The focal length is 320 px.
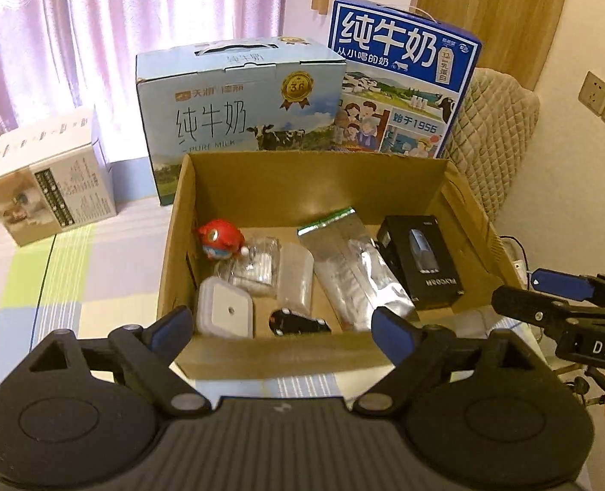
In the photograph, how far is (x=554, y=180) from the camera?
0.668 metres

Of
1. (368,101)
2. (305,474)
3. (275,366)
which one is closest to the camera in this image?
(305,474)

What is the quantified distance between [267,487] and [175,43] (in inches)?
53.80

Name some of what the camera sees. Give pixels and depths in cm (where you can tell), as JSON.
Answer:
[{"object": "white box", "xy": [49, 183], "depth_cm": 31.0}, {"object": "clear plastic cup", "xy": [295, 275]}, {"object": "light-blue milk carton", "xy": [240, 115], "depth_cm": 37.7}, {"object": "small black toy car", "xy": [298, 322], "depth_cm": 32.9}, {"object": "dark-blue milk carton", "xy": [402, 76], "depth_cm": 41.6}, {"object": "red toy", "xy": [220, 241], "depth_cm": 33.0}]

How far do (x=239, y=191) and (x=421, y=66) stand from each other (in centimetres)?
32.4

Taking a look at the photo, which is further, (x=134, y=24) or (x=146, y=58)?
(x=134, y=24)

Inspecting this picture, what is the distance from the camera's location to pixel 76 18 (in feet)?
2.374

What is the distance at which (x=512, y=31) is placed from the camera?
1.588 ft

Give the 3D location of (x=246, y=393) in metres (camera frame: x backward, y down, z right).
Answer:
(-0.298, 0.151, -0.055)

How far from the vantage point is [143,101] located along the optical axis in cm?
30.2

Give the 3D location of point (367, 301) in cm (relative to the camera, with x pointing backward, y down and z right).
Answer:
(-33.7, 6.1, 7.0)

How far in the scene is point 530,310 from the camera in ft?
0.565

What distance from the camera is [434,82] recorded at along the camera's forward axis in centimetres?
40.8

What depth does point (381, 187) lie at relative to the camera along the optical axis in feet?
1.317

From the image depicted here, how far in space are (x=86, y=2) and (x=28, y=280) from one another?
1.086 meters

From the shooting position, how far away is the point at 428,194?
0.419 meters

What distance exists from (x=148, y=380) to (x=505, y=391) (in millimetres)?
85

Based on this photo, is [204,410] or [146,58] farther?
[146,58]
